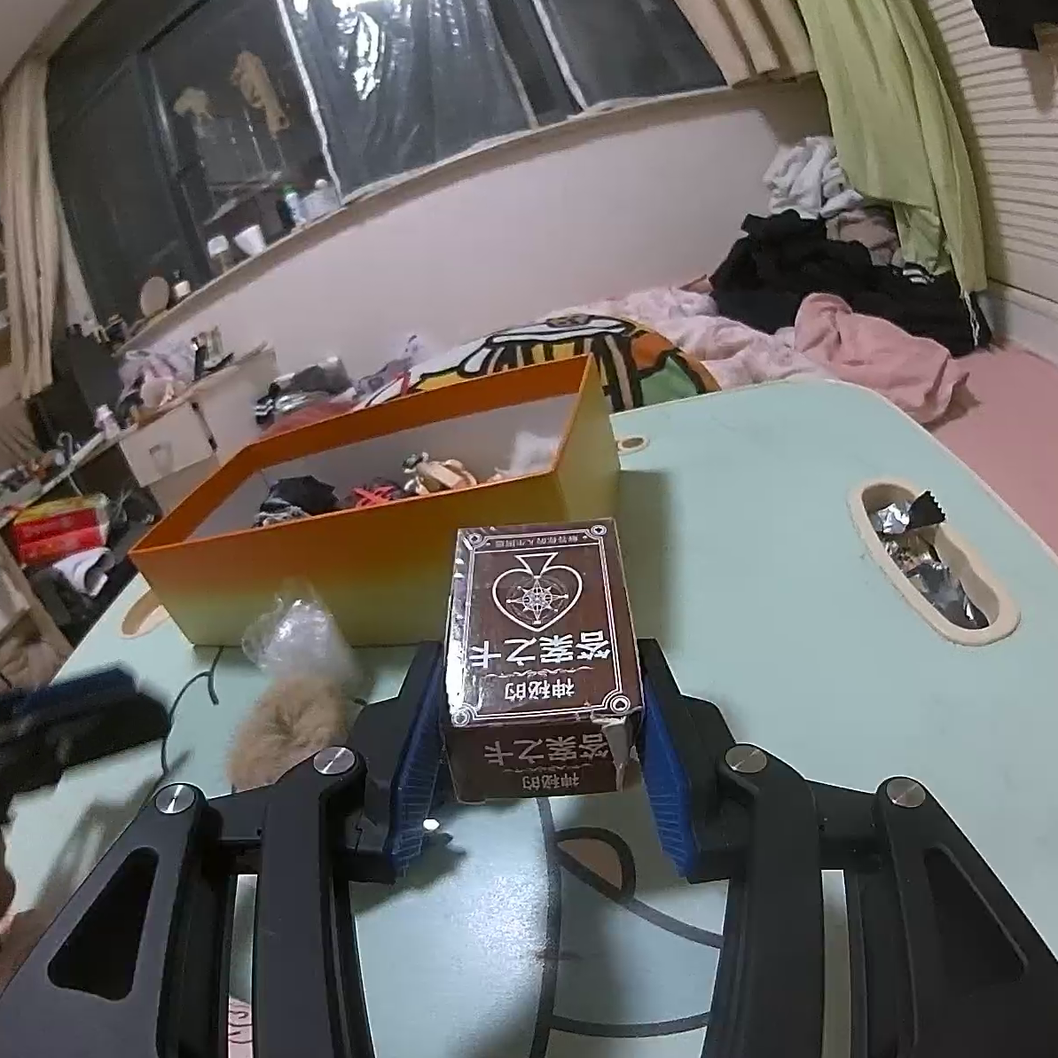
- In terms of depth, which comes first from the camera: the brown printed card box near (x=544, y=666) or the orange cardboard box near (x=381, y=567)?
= brown printed card box
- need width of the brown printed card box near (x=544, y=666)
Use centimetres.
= 3.7
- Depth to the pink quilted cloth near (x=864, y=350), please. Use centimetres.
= 62.3
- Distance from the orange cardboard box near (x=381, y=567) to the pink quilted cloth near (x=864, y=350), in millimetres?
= 707
